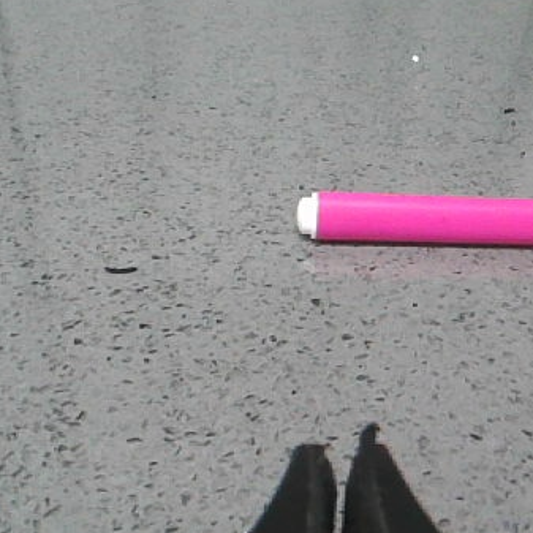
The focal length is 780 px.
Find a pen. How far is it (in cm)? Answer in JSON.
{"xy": [500, 222], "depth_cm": 25.3}
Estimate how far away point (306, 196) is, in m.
0.282
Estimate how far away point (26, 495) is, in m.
0.167
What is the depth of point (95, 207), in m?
0.267
